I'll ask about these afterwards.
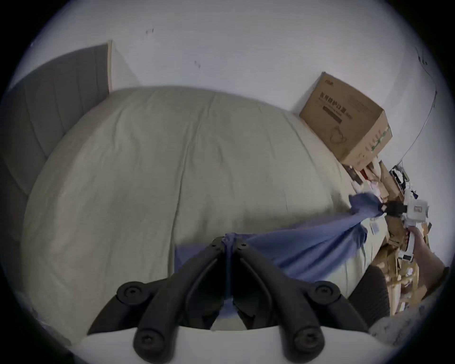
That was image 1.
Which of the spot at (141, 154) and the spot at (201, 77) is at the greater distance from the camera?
spot at (201, 77)
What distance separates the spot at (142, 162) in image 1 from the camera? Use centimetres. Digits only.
28.3
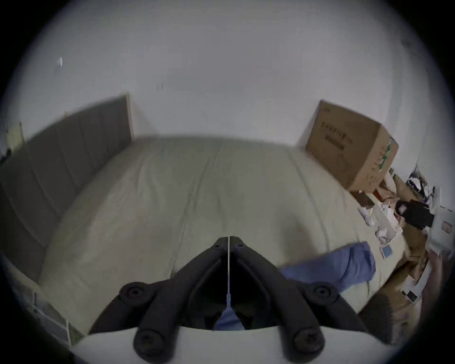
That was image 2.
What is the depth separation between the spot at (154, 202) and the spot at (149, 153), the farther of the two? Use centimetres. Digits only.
31.7
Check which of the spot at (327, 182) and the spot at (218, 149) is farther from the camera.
spot at (218, 149)
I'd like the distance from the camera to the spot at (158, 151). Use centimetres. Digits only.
79.3
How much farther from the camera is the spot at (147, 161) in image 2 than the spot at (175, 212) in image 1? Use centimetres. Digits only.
44.3
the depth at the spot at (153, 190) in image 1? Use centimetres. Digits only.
25.1
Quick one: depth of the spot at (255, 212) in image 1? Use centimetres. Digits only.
28.9
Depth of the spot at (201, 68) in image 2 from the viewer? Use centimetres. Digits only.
67.0
